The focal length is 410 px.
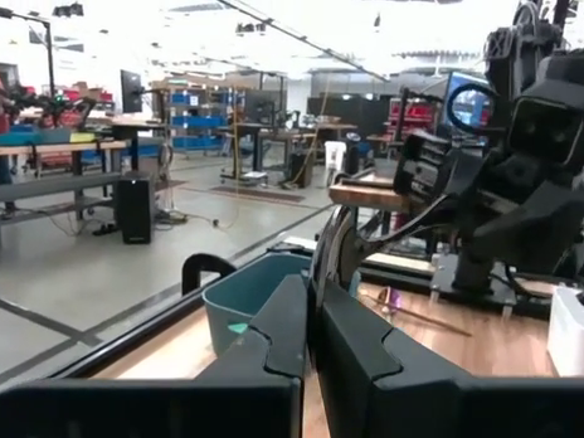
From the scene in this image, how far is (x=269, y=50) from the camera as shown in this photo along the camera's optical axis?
544.2cm

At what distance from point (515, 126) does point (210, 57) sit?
5835 mm

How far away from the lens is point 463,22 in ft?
15.727

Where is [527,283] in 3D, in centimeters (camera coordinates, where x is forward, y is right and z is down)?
(74.2, 42.1, 11.6)

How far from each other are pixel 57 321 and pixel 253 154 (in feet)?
13.214

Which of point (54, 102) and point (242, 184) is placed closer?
point (54, 102)

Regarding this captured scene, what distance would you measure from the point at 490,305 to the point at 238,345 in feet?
2.252

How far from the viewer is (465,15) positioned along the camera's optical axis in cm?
477.1

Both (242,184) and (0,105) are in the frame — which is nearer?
(0,105)

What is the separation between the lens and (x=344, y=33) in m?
5.147

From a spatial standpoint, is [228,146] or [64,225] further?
[228,146]

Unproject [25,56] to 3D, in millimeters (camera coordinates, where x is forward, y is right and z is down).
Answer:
(4138, -2797, -1713)

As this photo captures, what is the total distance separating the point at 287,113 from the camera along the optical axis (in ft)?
18.398

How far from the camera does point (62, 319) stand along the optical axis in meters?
2.283

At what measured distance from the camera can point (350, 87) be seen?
5390 millimetres

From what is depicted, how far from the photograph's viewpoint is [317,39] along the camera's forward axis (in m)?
5.236

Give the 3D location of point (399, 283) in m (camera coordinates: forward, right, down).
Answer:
(0.727, 0.189, 0.115)

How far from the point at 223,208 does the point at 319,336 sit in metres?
4.848

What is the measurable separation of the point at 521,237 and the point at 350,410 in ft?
0.790

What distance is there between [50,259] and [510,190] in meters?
3.537

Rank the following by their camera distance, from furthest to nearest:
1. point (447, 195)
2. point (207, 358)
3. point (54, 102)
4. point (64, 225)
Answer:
1. point (64, 225)
2. point (54, 102)
3. point (207, 358)
4. point (447, 195)

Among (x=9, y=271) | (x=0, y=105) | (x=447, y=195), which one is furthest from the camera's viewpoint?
(x=0, y=105)

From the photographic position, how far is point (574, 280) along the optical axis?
28.9cm
